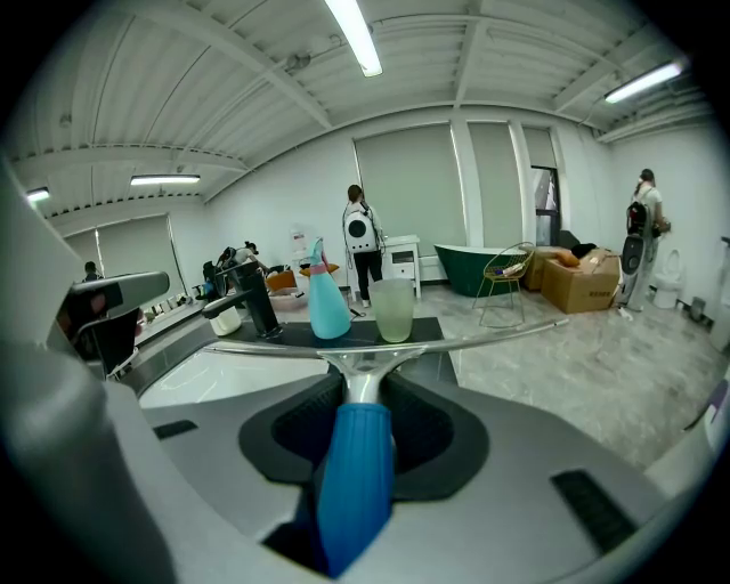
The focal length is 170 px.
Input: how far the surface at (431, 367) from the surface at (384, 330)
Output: Approximately 0.10 meters
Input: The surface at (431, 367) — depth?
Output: Approximately 0.22 meters
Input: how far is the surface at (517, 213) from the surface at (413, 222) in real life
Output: Approximately 1.65 meters
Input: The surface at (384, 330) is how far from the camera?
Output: Approximately 0.29 meters
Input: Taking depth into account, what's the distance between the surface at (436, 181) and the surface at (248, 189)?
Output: Approximately 3.57 meters
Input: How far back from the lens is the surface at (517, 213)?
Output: Approximately 1.97 meters
